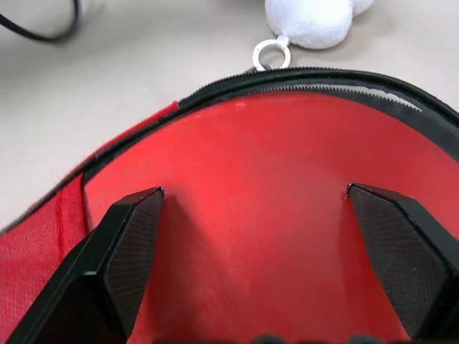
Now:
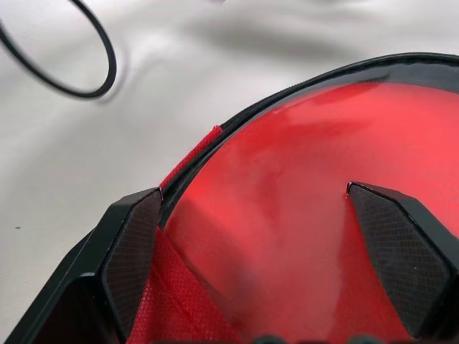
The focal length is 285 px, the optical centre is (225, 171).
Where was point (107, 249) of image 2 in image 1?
on the gripper
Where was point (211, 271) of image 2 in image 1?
hidden
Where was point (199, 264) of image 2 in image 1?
hidden
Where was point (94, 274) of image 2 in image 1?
on the gripper
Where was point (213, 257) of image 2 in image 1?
hidden
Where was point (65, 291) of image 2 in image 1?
on the gripper
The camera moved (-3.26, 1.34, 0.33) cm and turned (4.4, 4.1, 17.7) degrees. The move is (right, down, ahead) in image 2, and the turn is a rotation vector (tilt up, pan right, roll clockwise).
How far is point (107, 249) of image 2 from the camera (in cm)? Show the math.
Same point in image 1: it moves with the camera, so can't triangulate
Depth ≈ 6.2 cm
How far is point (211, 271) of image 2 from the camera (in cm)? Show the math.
Same point in image 1: hidden, so can't triangulate
Depth ≈ 9.9 cm
